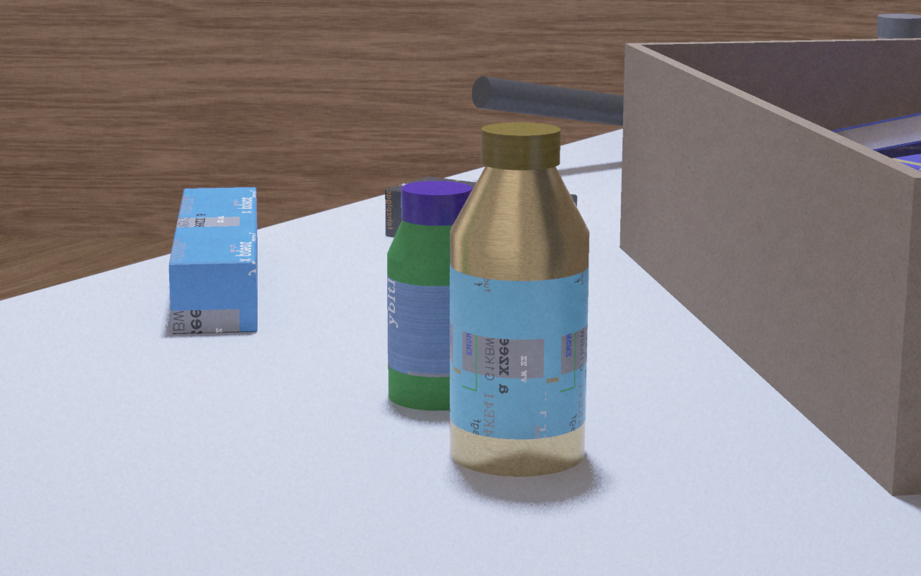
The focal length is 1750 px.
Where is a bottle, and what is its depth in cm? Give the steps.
Pixel: (519, 311)
Edge pixels: (519, 122), (519, 476)
Size in pixels = 476 - 122 = 354 px
Actual size ≈ 13.4 cm
Distance from the camera = focal length · actual size / size in pixels = 1750 · 13.4 / 354 = 66.2 cm
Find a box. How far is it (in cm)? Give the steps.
Pixel: (215, 262)
Edge pixels: (169, 260), (257, 260)
Size in pixels = 257 - 169 = 88 px
Actual size ≈ 4.2 cm
Distance from the camera = focal length · actual size / size in pixels = 1750 · 4.2 / 88 = 83.5 cm
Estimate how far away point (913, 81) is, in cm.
102.6
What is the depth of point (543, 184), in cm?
65.1
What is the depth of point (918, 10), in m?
4.410
